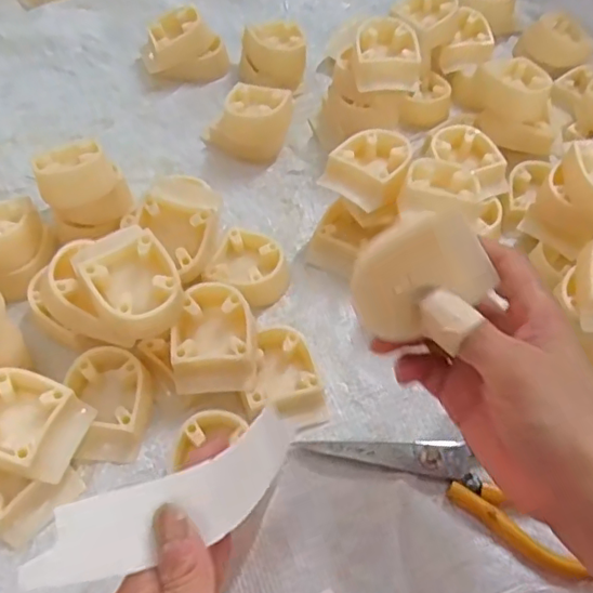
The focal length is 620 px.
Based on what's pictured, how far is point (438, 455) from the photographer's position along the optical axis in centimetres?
34.2

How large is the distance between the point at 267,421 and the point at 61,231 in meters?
0.22

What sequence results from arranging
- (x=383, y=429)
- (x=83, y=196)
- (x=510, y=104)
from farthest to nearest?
(x=510, y=104) > (x=83, y=196) > (x=383, y=429)

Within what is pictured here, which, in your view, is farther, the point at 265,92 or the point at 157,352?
the point at 265,92

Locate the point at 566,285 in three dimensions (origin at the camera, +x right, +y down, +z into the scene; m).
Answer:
(0.156, -0.007, 0.355)

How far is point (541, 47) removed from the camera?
0.56m

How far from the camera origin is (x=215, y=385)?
1.153ft

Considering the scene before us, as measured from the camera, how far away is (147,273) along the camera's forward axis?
347mm

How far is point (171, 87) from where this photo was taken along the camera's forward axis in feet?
1.75

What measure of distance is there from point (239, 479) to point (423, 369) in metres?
0.11

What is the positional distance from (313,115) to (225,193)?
0.12 m

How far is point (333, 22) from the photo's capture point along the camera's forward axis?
0.59 metres

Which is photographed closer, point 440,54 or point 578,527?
point 578,527

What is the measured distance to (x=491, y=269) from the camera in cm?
28.1

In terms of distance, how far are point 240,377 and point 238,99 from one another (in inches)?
9.32

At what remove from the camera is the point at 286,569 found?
31.3 centimetres

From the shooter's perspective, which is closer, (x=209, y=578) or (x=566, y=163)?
(x=209, y=578)

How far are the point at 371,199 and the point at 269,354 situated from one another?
0.12 meters

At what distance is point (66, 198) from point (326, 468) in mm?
237

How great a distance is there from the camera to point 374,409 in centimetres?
36.6

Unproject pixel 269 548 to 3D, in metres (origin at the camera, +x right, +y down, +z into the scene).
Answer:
(-0.014, 0.130, 0.319)

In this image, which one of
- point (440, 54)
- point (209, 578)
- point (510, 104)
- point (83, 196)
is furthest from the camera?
point (440, 54)

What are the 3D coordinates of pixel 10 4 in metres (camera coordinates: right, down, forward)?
(-0.273, -0.278, 0.587)
